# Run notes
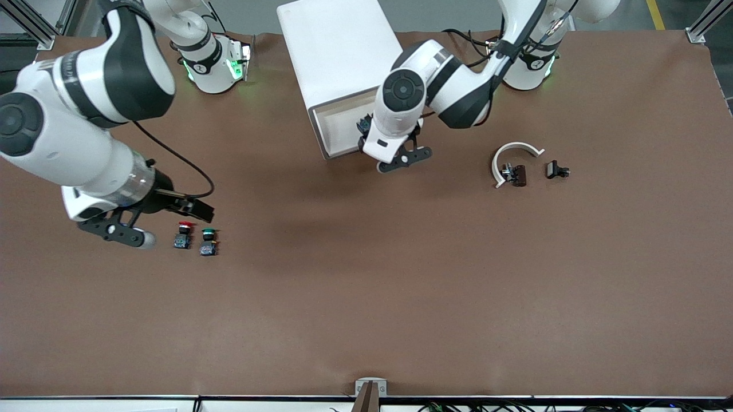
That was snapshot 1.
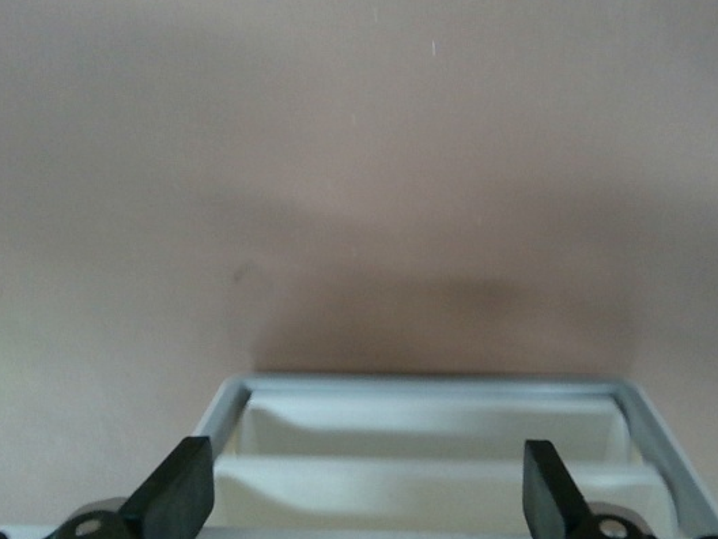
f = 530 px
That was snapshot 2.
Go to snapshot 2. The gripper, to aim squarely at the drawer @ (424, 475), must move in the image down.
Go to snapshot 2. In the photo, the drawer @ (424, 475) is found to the right of the gripper.
